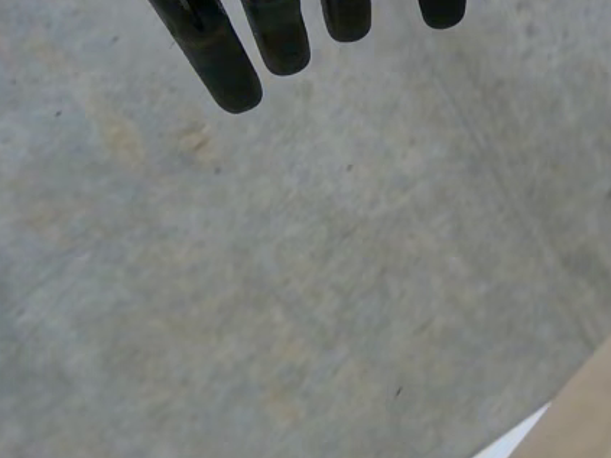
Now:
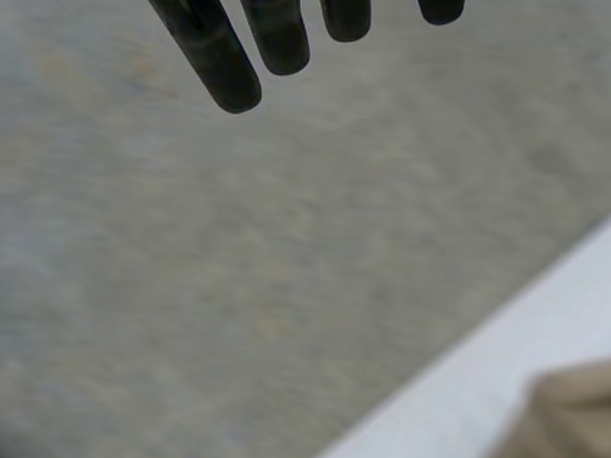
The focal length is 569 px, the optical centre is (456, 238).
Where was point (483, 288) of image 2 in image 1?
[508, 392]
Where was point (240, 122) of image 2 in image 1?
[280, 201]
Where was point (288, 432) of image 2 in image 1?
out of view
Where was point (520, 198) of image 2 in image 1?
[552, 300]
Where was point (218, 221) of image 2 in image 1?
[244, 297]
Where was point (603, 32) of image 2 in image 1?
out of view
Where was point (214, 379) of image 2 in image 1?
out of view
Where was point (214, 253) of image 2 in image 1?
[235, 329]
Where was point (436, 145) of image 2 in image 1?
[469, 239]
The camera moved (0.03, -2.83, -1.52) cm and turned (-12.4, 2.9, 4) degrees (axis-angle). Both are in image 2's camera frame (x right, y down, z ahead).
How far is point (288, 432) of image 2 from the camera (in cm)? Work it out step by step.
Same point in image 1: out of view, so can't triangulate
Estimated depth ≈ 59.2 cm
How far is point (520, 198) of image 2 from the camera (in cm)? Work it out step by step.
Same point in image 1: (552, 300)
Lens distortion: small
Without the rotation = (552, 300) rotated by (12.4, -2.9, -4) degrees = (522, 171)
Shift in y = 171 − 198 = -27 px
Pixels from centre = 171 − 238 = -67 px
Depth = (focal length × move down − pixels from centre × move ahead) / shift = (569 × (-2.83) − (-67) × (-1.52)) / (-27) = (-1610.27 − 101.84) / (-27) = -1712.11 / (-27) = 63.4 cm
